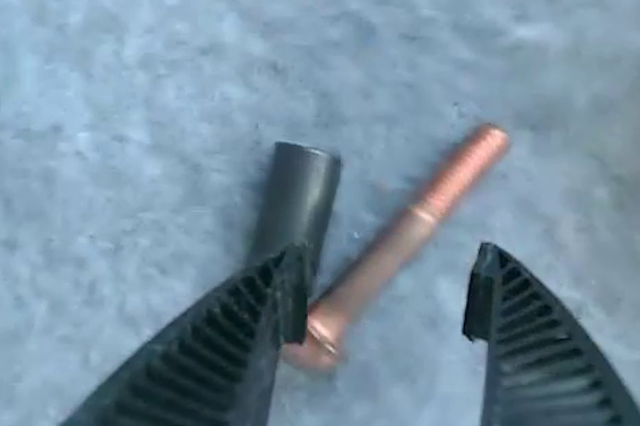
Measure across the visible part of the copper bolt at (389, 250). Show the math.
Real size ≈ 7.5 cm
Edge pixels: (298, 367), (489, 125)
Apparent size = √((489 − 298)² + (367 − 125)²) = 308 px
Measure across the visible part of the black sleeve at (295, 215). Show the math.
Real size ≈ 1.7 cm
Edge pixels: (260, 207), (327, 224)
Apparent size = √((327 − 260)² + (224 − 207)²) = 69 px
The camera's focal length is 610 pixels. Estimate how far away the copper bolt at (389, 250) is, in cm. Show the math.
Distance = focal length × real size ÷ apparent size = 610 × 7.5 ÷ 308 = 14.9 cm
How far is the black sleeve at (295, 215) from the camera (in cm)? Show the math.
Distance = focal length × real size ÷ apparent size = 610 × 1.7 ÷ 69 = 15.0 cm
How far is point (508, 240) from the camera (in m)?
0.156
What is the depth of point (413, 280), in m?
0.156
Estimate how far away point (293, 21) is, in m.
0.165
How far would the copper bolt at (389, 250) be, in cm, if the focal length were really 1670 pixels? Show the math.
Distance = focal length × real size ÷ apparent size = 1670 × 7.5 ÷ 308 = 40.7 cm
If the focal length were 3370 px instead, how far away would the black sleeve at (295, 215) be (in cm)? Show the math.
Distance = focal length × real size ÷ apparent size = 3370 × 1.7 ÷ 69 = 83.0 cm
